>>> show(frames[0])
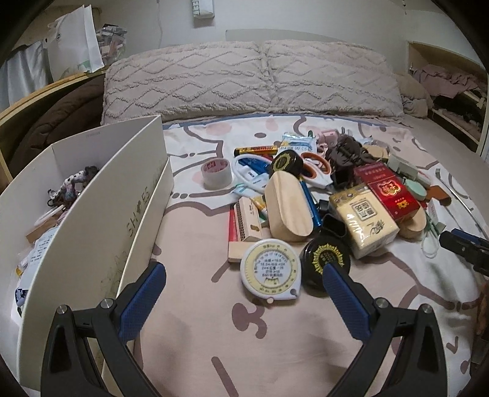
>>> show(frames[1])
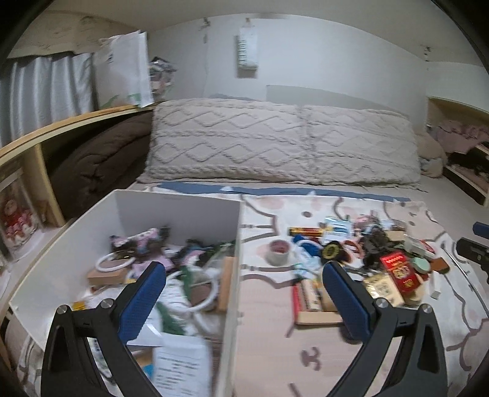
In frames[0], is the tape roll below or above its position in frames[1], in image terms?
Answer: above
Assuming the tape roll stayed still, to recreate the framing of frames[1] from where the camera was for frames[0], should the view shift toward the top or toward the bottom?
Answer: toward the top
